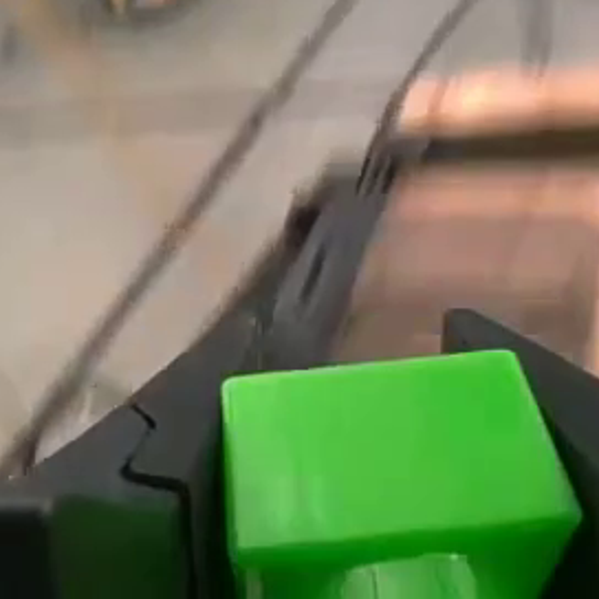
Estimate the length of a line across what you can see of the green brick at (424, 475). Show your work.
Real size ≈ 3.1 cm
Edges: (225, 480), (564, 473)
Size in the image = sqrt((564 - 225)^2 + (480 - 473)^2) = 339 px
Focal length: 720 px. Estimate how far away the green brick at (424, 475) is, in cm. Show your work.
Depth = focal length * real size / size in the image = 720 * 3.1 / 339 = 6.6 cm
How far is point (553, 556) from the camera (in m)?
0.066
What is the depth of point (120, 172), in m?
2.827
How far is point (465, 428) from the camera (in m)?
0.068
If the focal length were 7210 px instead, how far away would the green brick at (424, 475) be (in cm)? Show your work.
Depth = focal length * real size / size in the image = 7210 * 3.1 / 339 = 65.9 cm
